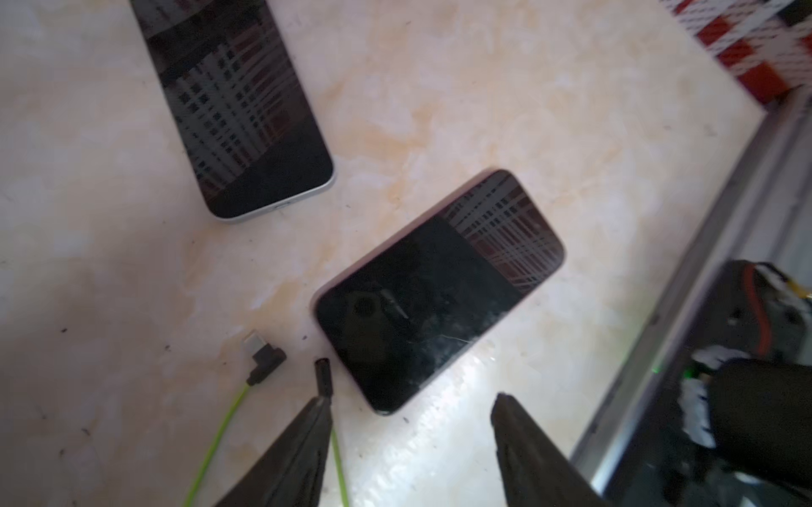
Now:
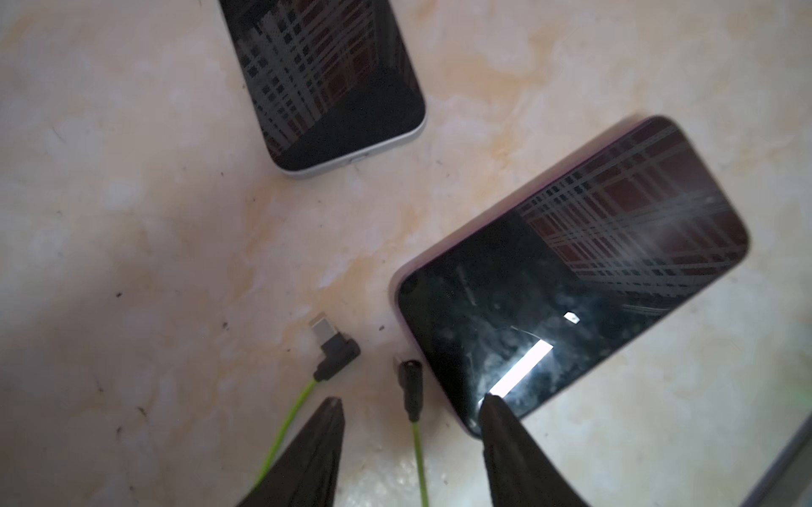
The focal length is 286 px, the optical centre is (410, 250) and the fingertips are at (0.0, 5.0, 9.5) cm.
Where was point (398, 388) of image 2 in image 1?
[319, 384]
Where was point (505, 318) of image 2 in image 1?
[401, 320]
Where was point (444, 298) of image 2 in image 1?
[354, 308]
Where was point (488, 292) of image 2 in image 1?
[388, 300]
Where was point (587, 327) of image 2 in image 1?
[459, 321]
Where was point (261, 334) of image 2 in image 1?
[200, 352]
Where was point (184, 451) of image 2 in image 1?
[127, 462]
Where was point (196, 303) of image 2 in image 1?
[139, 331]
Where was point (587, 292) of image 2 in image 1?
[457, 294]
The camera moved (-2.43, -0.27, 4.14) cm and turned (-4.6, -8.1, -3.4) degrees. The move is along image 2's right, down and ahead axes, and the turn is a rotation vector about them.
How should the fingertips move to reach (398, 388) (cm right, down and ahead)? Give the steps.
Same point in image 1: (319, 384)
Lens distortion: small
Corrected for the turn = (319, 384) rotated by (4.6, 8.1, 3.4) degrees = (358, 349)
Parallax in x = 358 - 398 = -40 px
Pixels from centre = 358 - 410 = -52 px
Depth = (focal length · move right - pixels from centre · move ahead) / parallax = (286 · (-2.43) - (-52) · 4.14) / (-40) = (-694.98 - (-215.28)) / (-40) = -479.7 / (-40) = 12.0 cm
Right of the camera ≈ -0.5 cm
Down from the camera ≈ 5.4 cm
Offset = (right, down, depth) - fingertips = (-0.5, 5.4, 12.0) - (0.0, 5.0, 9.5) = (-0.5, 0.4, 2.5) cm
Between the fingers? no
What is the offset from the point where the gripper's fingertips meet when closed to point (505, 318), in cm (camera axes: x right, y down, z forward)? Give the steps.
Same point in image 1: (401, 320)
Lens distortion: small
Corrected for the turn = (401, 320) rotated by (4.6, 8.1, 3.4) degrees = (438, 297)
Parallax in x = 438 - 505 = -67 px
Pixels from centre = 438 - 410 = 28 px
Depth = (focal length · move right - pixels from centre · move ahead) / parallax = (286 · (-2.43) - 28 · 4.14) / (-67) = (-694.98 - 115.92) / (-67) = -810.9 / (-67) = 12.1 cm
Right of the camera ≈ 4.0 cm
Down from the camera ≈ 2.7 cm
Offset = (right, down, depth) - fingertips = (4.0, 2.7, 12.1) - (0.0, 5.0, 9.5) = (4.0, -2.3, 2.6) cm
Between the fingers? no
